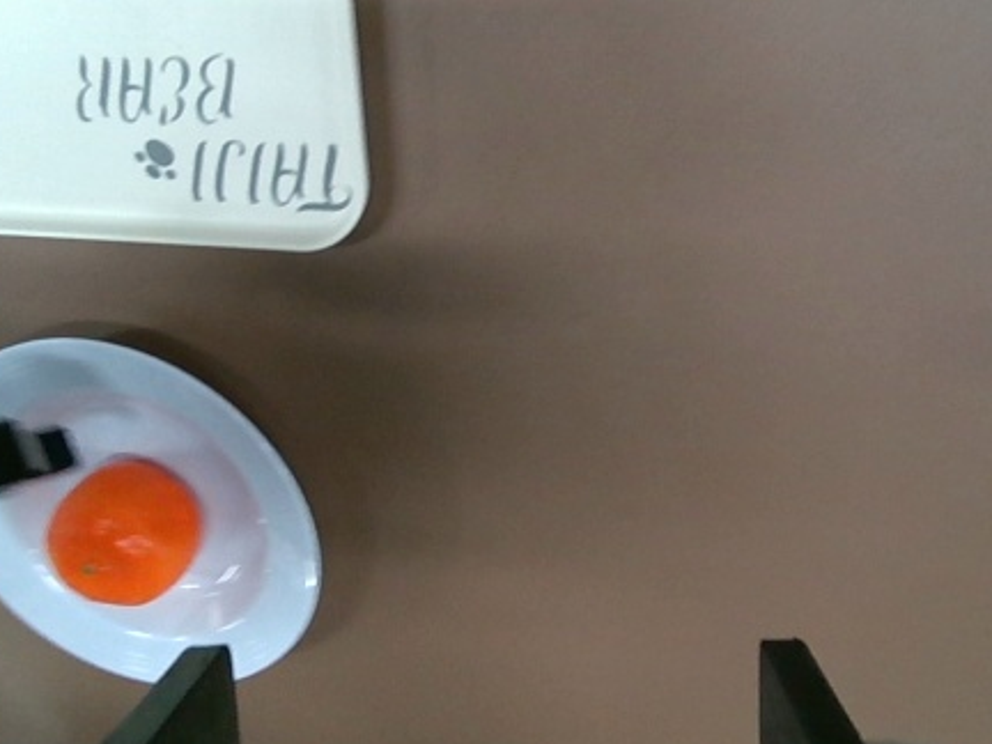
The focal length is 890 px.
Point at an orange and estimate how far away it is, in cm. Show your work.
Position in the image: (127, 524)
Endpoints: (71, 588), (178, 481)
Apparent span = sqrt((178 - 71)^2 + (588 - 481)^2) = 151 px
Real span ≈ 7.5 cm
Depth = focal length * real span / apparent span = 890 * 7.5 / 151 = 44.2 cm
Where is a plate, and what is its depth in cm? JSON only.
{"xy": [122, 403], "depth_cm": 45.8}
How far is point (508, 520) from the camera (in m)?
0.464
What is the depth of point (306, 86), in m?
0.388
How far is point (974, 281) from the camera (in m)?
0.370
